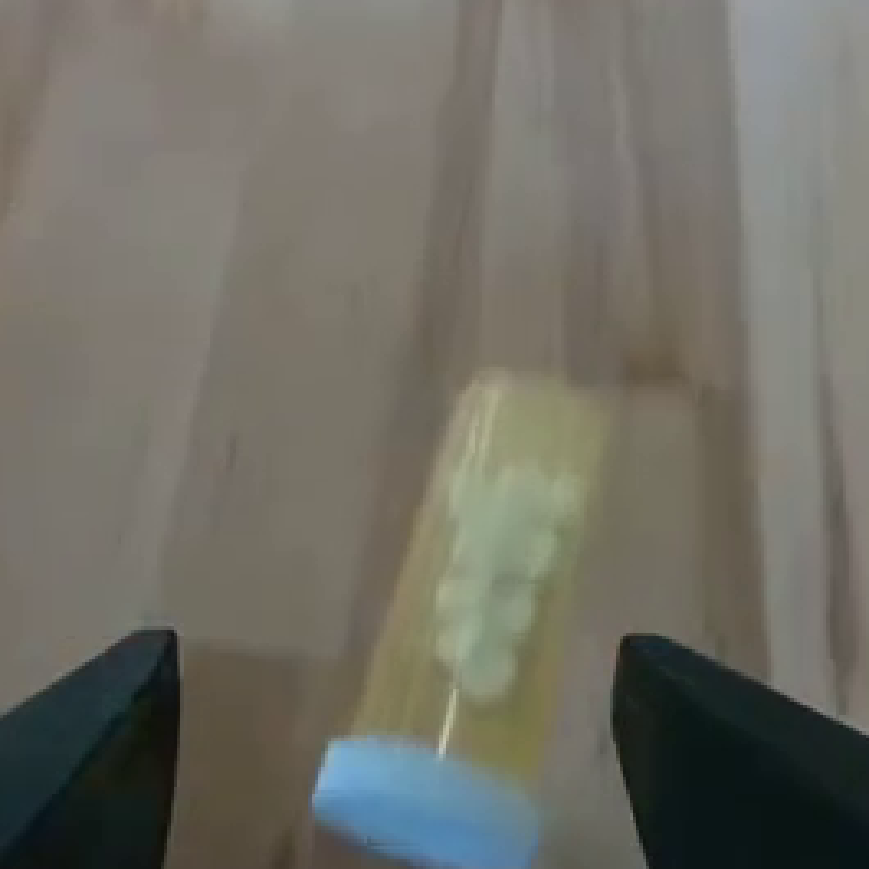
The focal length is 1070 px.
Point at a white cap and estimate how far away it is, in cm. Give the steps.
Pixel: (421, 805)
Opposite edges: (322, 771), (532, 846)
Size in the image = sqrt((532 - 322)**2 + (846 - 771)**2) = 223 px
True size ~ 2.6 cm
Depth = focal length * true size / size in the image = 1070 * 2.6 / 223 = 12.5 cm
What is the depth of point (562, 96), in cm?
19.6
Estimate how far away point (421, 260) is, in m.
0.181
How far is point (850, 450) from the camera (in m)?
0.157
